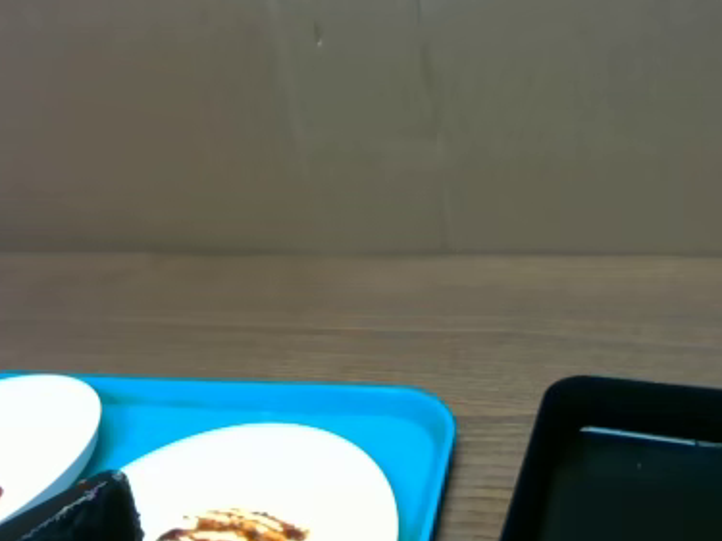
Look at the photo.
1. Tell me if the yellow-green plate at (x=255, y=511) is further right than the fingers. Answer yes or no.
No
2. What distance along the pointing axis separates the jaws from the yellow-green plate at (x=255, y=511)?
Roughly 7.5in
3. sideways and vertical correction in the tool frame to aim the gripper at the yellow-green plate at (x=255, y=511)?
Left by 3.9in, down by 7.5in
